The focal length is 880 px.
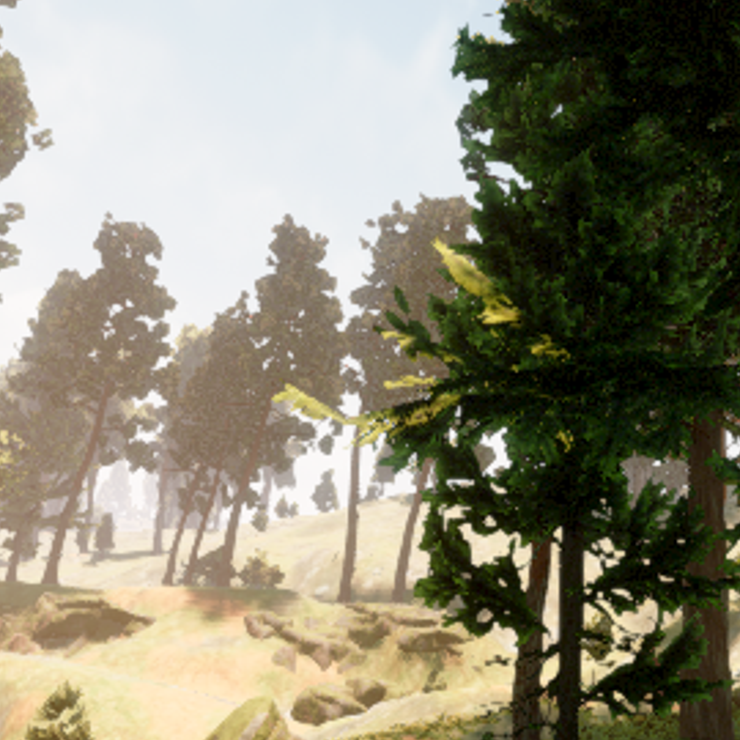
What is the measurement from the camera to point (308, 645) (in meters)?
60.2

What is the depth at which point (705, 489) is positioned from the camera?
3006 centimetres

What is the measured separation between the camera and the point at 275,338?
7084 cm

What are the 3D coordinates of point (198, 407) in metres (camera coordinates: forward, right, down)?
(75.51, -13.13, 3.44)

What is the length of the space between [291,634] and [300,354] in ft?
72.5

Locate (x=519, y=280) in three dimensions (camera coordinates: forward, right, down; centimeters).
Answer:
(1838, 327, -181)

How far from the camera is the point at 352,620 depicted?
61.9 m

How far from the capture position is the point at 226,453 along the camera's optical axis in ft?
248

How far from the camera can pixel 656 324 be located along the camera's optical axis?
61.7 feet

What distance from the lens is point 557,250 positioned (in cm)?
1967

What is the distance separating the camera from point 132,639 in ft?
195

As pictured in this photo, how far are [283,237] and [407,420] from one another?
220 ft

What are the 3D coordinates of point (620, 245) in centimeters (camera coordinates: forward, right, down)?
(1858, 553, -265)

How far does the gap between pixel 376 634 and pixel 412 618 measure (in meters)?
2.68

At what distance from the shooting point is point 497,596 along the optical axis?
709 inches

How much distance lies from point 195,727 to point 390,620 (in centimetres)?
1854
